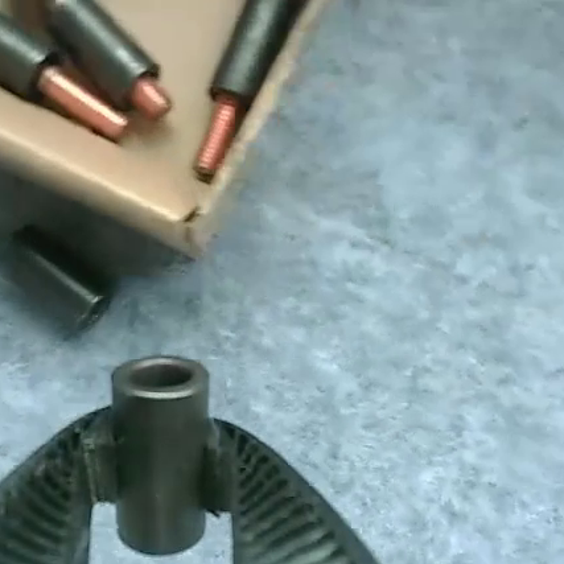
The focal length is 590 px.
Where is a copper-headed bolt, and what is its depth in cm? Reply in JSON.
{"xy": [227, 106], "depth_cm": 18.4}
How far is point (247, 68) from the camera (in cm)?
17.9
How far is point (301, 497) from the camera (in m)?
0.098
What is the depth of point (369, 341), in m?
0.187
